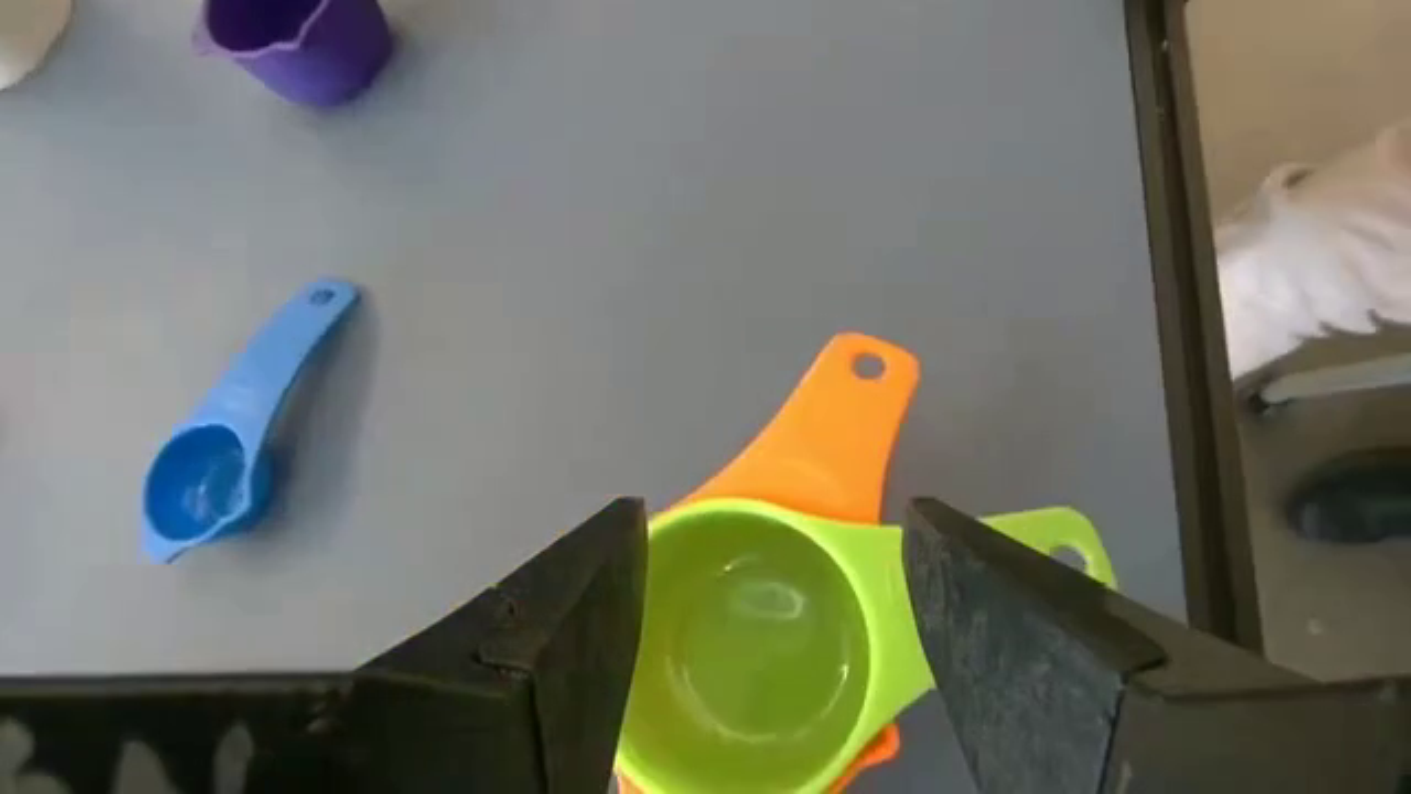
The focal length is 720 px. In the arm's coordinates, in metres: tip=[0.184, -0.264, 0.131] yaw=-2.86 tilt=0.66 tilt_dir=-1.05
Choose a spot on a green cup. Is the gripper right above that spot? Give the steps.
Green cup: pixel (746, 647)
Going straight down, the gripper lands at: (809, 564)
Gap right in the image ≈ -0.022 m
Gap up in the image ≈ -0.022 m
Image right, in the arm's axes = (cos(yaw), sin(yaw)) = (cos(-2.86), sin(-2.86)) = (-0.961, -0.278)
Image up, in the arm's axes = (-sin(yaw), cos(yaw)) = (0.278, -0.961)
Move = gap right * image right + gap up * image up = -0.022 * (-0.961, -0.278) + (-0.022) * (0.278, -0.961) = (0.015, 0.027) m
Target = tip + move = (0.184, -0.264) + (0.015, 0.027) = (0.199, -0.237) m
Length of the move = sqrt(0.015^2 + 0.027^2) = 0.031 m
Lined up (within 0.02 m)? 0.031 >= 0.02, so no
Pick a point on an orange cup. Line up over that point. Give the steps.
Orange cup: pixel (821, 442)
Going straight down, the gripper lands at: (809, 564)
Gap right in the image ≈ 0.004 m
Gap up in the image ≈ 0.033 m
Image right, in the arm's axes = (cos(yaw), sin(yaw)) = (cos(-2.86), sin(-2.86)) = (-0.961, -0.278)
Image up, in the arm's axes = (-sin(yaw), cos(yaw)) = (0.278, -0.961)
Move = gap right * image right + gap up * image up = 0.004 * (-0.961, -0.278) + 0.033 * (0.278, -0.961) = (0.005, -0.033) m
Target = tip + move = (0.184, -0.264) + (0.005, -0.033) = (0.189, -0.297) m
Length of the move = sqrt(0.005^2 + (-0.033)^2) = 0.033 m
Already lined up (within 0.02 m)? 0.033 >= 0.02, so no
